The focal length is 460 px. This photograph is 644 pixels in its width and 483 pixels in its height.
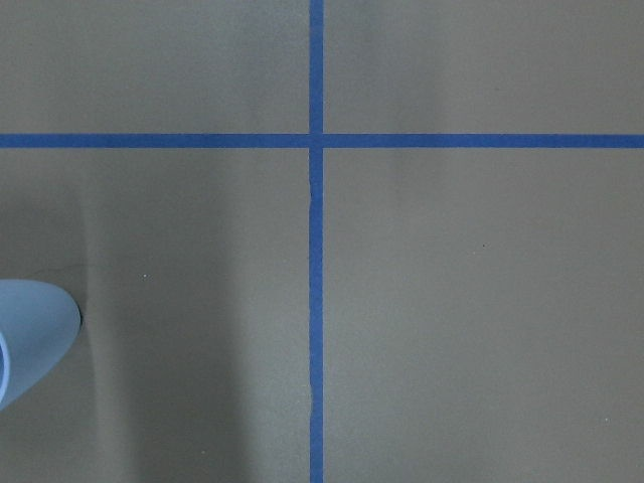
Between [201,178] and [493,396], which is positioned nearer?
[201,178]

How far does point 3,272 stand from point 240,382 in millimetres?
191

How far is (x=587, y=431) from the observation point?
1.206 feet

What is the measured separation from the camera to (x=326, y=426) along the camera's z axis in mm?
357

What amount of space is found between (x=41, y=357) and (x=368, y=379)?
22.3 centimetres

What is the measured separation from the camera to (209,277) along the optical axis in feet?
1.13

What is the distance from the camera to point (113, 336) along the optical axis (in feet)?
1.13

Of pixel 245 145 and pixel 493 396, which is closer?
pixel 245 145

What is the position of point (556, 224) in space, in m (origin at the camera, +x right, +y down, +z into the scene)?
(0.179, -0.011, 0.353)

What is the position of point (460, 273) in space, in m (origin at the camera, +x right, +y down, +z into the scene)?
(0.105, 0.025, 0.353)

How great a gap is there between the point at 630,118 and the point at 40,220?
0.44 metres

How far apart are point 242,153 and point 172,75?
0.07 metres

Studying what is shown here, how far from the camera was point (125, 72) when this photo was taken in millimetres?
331

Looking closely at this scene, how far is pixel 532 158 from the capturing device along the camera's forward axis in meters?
0.35

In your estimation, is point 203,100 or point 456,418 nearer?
point 203,100

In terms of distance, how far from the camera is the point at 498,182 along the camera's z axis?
349mm

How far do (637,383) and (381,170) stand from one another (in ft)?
0.87

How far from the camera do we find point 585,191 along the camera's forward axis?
353mm

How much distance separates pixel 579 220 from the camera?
35.4 cm

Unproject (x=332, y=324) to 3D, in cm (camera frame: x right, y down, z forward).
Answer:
(0.8, 6.4, 35.1)

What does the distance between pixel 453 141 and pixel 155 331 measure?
0.861ft
